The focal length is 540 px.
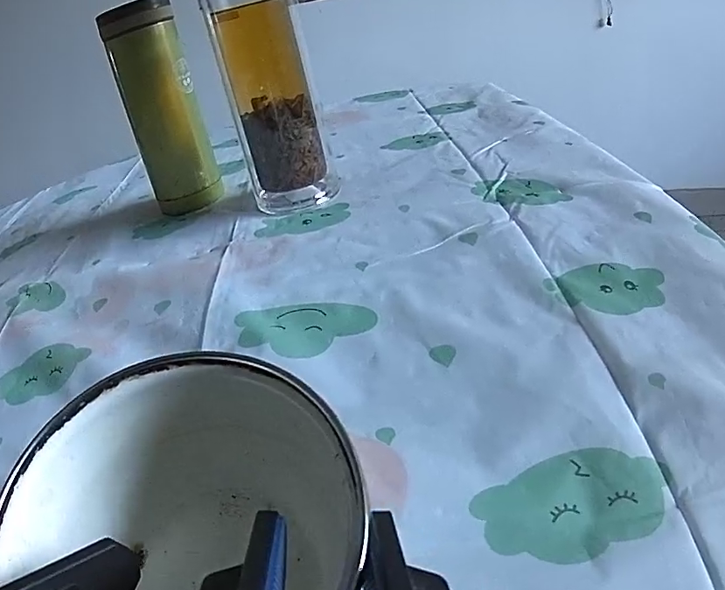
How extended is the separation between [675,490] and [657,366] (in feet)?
0.209

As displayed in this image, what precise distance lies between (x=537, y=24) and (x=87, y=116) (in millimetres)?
1530

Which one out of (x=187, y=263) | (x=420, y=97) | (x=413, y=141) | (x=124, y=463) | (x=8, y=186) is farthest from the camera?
(x=8, y=186)

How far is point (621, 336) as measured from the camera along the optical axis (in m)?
0.221

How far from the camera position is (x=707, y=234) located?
28.3 cm

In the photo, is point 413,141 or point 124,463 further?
point 413,141

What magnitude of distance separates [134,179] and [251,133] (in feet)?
0.880

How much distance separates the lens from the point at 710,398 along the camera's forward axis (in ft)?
0.597

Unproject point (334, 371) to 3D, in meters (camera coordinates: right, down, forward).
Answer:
(-0.012, 0.033, 0.232)

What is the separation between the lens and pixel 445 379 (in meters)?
0.217

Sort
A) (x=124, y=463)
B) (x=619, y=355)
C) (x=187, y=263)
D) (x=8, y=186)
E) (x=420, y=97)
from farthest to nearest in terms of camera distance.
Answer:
(x=8, y=186) → (x=420, y=97) → (x=187, y=263) → (x=619, y=355) → (x=124, y=463)

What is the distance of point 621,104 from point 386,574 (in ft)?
6.703

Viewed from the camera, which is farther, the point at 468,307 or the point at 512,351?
the point at 468,307

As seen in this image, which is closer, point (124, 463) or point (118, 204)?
point (124, 463)

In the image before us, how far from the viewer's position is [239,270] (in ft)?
1.047

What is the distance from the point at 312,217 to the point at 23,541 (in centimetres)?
28.5

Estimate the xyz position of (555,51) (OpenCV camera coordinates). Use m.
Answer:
(0.667, -0.859, 1.638)

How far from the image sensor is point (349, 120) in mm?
583

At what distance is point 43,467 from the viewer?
134 mm

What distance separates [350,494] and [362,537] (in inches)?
0.55

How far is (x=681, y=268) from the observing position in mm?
258

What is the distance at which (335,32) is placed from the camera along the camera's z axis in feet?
5.239

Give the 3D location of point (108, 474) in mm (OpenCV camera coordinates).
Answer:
(-80, 55, 149)
